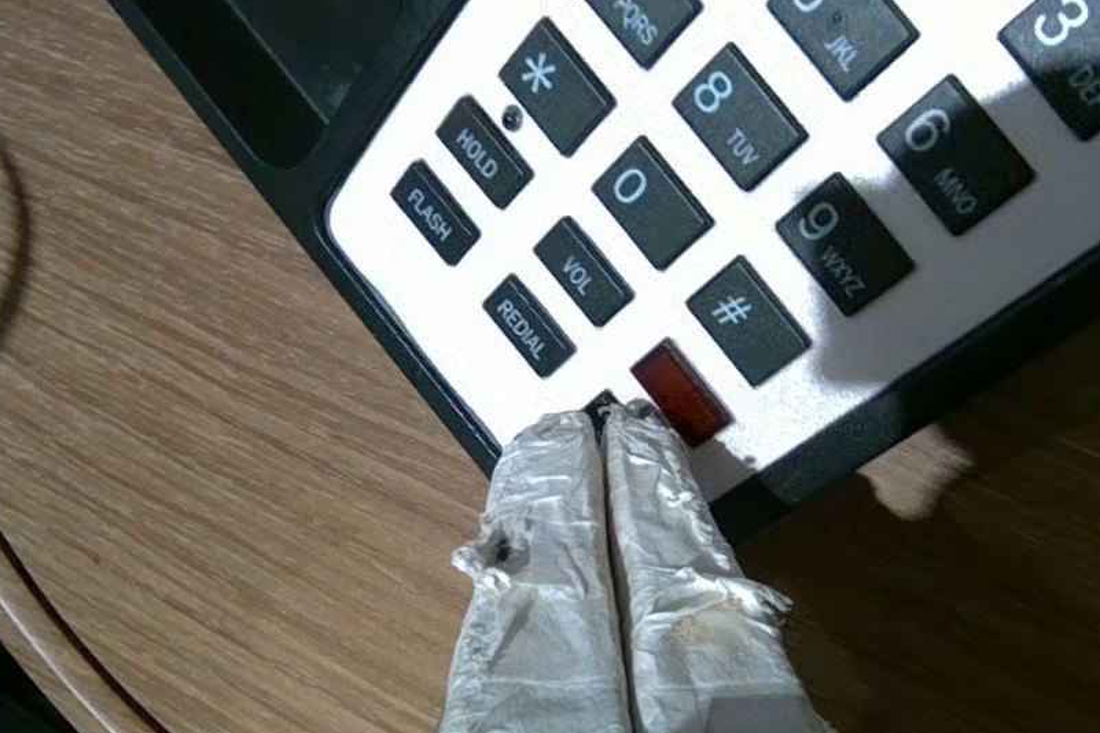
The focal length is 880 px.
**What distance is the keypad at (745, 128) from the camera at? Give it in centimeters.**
11.1 cm

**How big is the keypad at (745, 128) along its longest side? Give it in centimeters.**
1.5 cm

